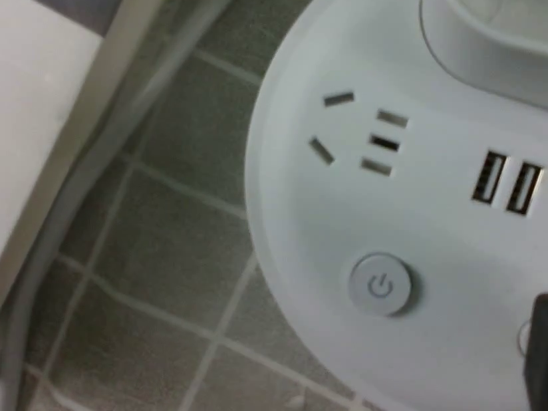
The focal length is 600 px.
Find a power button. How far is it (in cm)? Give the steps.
Location: (380, 282)
Opposite edges: (349, 284), (411, 284)
Apparent span = 411 − 349 = 62 px
Actual span ≈ 1.5 cm
Depth = focal length × actual span ÷ apparent span = 600 × 1.5 ÷ 62 = 14.5 cm
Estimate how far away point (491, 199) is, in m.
0.15
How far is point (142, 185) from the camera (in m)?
0.19
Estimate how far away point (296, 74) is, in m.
0.15
